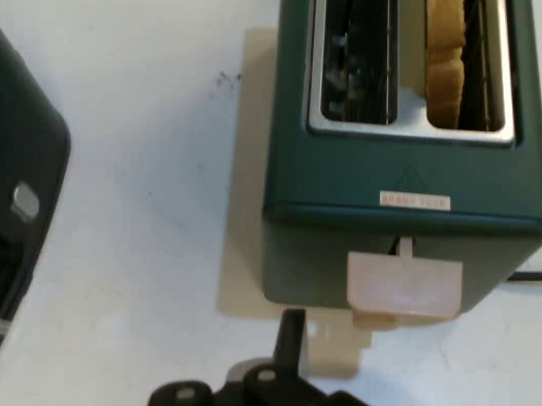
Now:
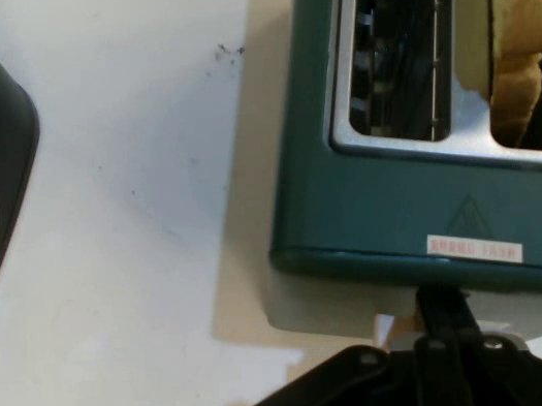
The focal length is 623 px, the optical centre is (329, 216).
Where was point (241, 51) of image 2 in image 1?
[238, 77]
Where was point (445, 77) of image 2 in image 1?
[394, 81]
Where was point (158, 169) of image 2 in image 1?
[170, 175]
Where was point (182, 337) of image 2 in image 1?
[192, 312]
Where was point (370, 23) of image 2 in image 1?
[344, 43]
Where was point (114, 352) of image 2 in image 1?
[134, 326]
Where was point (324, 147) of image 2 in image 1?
[303, 131]
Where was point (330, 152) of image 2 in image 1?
[307, 134]
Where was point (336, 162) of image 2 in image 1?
[311, 141]
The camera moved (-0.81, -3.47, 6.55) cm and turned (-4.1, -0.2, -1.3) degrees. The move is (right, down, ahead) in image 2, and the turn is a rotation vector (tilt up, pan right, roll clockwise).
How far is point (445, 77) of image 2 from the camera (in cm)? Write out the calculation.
Same point in image 1: (394, 81)
Lens distortion: small
Corrected for the turn = (394, 81) rotated by (4.1, 0.2, 1.3) degrees = (401, 35)
Parallax in x = 401 - 445 = -44 px
Pixels from centre = 401 - 329 = 72 px
Depth = (focal length * move right - pixels from centre * move ahead) / parallax = (623 * (-0.81) - 72 * 6.55) / (-44) = (-504.63 - 471.6) / (-44) = -976.23 / (-44) = 22.2 cm
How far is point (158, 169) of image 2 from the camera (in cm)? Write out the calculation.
Same point in image 1: (170, 175)
Lens distortion: small
Corrected for the turn = (170, 175) rotated by (4.1, 0.2, 1.3) degrees = (173, 126)
Parallax in y = 126 - 169 = -43 px
Pixels from centre = 126 - 216 = -90 px
Depth = (focal length * move down - pixels from centre * move ahead) / parallax = (623 * (-3.47) - (-90) * 6.55) / (-43) = (-2161.81 - (-589.5)) / (-43) = -1572.31 / (-43) = 36.6 cm
